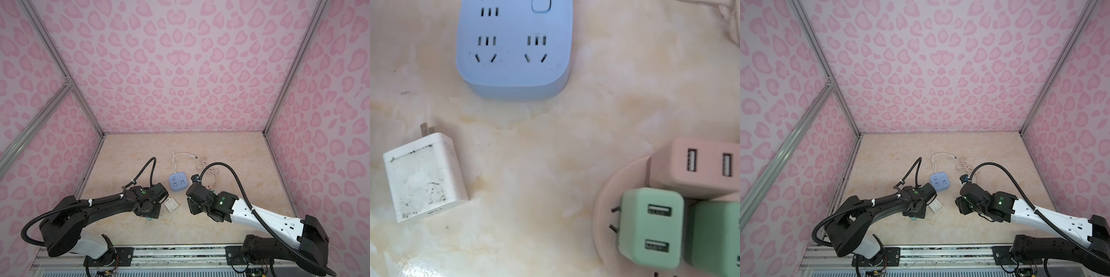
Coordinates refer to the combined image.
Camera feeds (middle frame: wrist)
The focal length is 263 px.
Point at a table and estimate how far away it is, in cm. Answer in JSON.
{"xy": [563, 127], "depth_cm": 23.4}
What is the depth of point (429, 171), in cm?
21.1
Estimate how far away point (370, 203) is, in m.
0.247
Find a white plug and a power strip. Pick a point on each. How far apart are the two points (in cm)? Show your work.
White plug: pixel (425, 175), depth ≈ 21.1 cm
Power strip: pixel (515, 33), depth ≈ 21.9 cm
Gap across the image ≈ 13.2 cm
Depth gap = 21.9 − 21.1 = 0.8 cm
Total distance = √(gap across the image² + depth gap²) = √(13.2² + 0.8²) = 13.2 cm
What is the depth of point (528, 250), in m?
0.223
